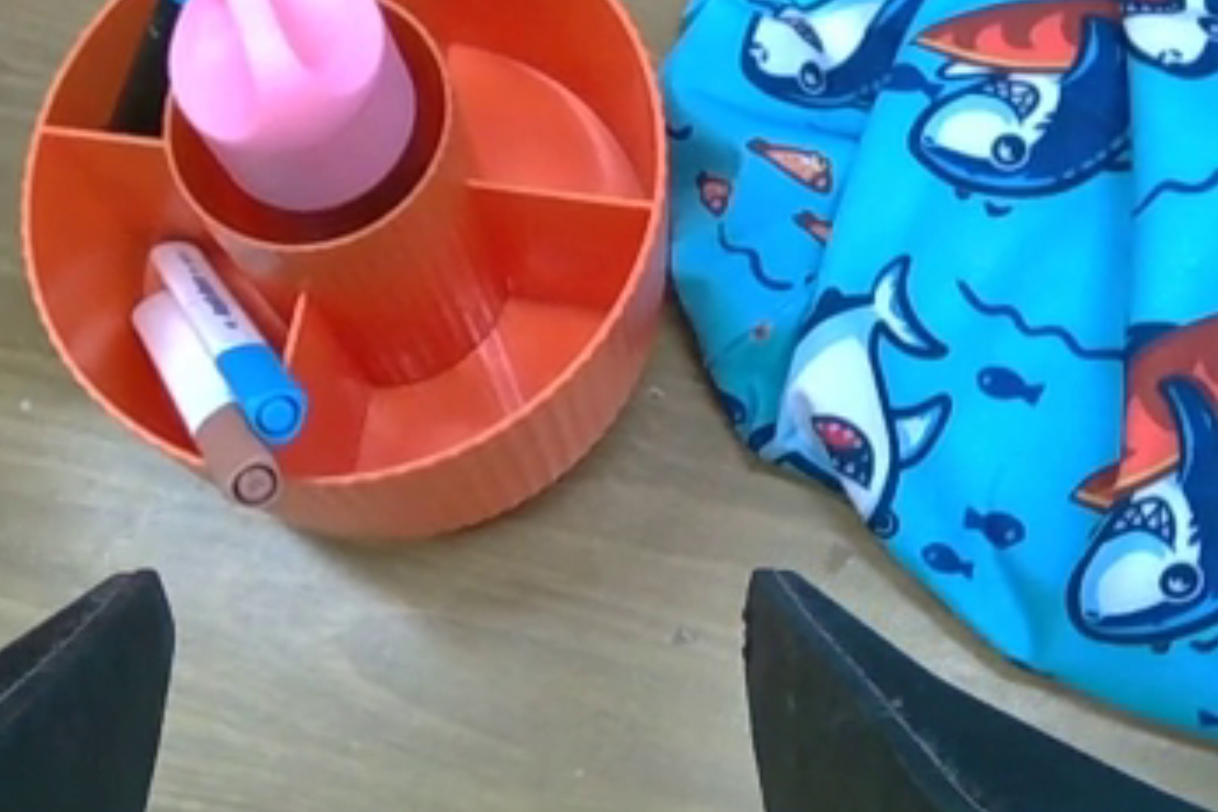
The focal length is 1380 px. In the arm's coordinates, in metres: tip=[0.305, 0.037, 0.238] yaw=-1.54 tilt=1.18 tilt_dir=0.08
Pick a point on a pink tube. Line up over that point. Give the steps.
Pink tube: pixel (295, 68)
Going straight down, the gripper lands at: (595, 755)
Offset right in the picture ≈ -0.040 m
Offset up in the picture ≈ 0.109 m
Picture right, in the arm's axes = (cos(yaw), sin(yaw)) = (cos(-1.54), sin(-1.54)) = (0.031, -1.000)
Picture up, in the arm's axes = (-sin(yaw), cos(yaw)) = (1.000, 0.031)
Move = offset right × picture right + offset up × picture up = -0.040 × (0.031, -1.000) + 0.109 × (1.000, 0.031) = (0.108, 0.043) m
New position = tip + move = (0.305, 0.037) + (0.108, 0.043) = (0.413, 0.080) m
Length of the move = √(0.108² + 0.043²) = 0.116 m
Lined up before the move (within 0.02 m)? 0.116 ≥ 0.02, so no
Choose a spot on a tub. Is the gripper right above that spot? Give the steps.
Tub: pixel (428, 495)
Going straight down, the gripper lands at: (595, 755)
Offset right in the picture ≈ -0.031 m
Offset up in the picture ≈ 0.053 m
Picture right, in the arm's axes = (cos(yaw), sin(yaw)) = (cos(-1.54), sin(-1.54)) = (0.031, -1.000)
Picture up, in the arm's axes = (-sin(yaw), cos(yaw)) = (1.000, 0.031)
Move = offset right × picture right + offset up × picture up = -0.031 × (0.031, -1.000) + 0.053 × (1.000, 0.031) = (0.052, 0.033) m
New position = tip + move = (0.305, 0.037) + (0.052, 0.033) = (0.357, 0.070) m
Length of the move = √(0.052² + 0.033²) = 0.062 m
Lined up (within 0.02 m)? 0.062 ≥ 0.02, so no
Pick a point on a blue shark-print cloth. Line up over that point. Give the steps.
Blue shark-print cloth: pixel (1198, 103)
Going straight down, the gripper lands at: (595, 755)
Offset right in the picture ≈ 0.156 m
Offset up in the picture ≈ 0.147 m
Picture right, in the arm's axes = (cos(yaw), sin(yaw)) = (cos(-1.54), sin(-1.54)) = (0.031, -1.000)
Picture up, in the arm's axes = (-sin(yaw), cos(yaw)) = (1.000, 0.031)
Move = offset right × picture right + offset up × picture up = 0.156 × (0.031, -1.000) + 0.147 × (1.000, 0.031) = (0.152, -0.151) m
New position = tip + move = (0.305, 0.037) + (0.152, -0.151) = (0.457, -0.114) m
Length of the move = √(0.152² + (-0.151)²) = 0.214 m
Lined up before the move (within 0.02 m)? 0.214 ≥ 0.02, so no
